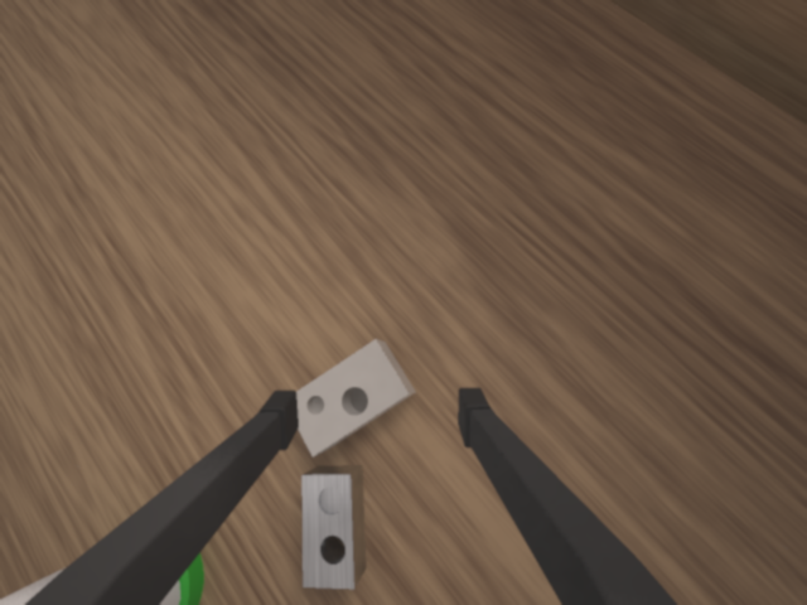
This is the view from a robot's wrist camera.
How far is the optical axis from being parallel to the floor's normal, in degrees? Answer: About 15 deg
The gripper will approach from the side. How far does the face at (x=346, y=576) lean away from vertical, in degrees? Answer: About 89 deg
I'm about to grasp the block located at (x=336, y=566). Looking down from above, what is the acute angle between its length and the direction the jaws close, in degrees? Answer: About 87 deg
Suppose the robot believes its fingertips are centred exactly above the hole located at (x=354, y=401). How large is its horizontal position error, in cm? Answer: About 5 centimeters
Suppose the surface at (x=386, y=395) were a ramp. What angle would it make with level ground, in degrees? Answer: About 0 deg
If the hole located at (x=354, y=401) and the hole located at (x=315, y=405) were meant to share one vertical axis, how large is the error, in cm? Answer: About 3 centimeters
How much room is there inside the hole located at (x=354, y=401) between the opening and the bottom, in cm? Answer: About 2 centimeters
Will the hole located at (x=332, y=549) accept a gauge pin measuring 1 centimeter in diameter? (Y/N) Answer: Y
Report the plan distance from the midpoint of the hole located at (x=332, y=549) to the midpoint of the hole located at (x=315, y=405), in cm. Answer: About 10 centimeters
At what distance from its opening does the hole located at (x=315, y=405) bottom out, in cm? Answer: About 1 centimeter
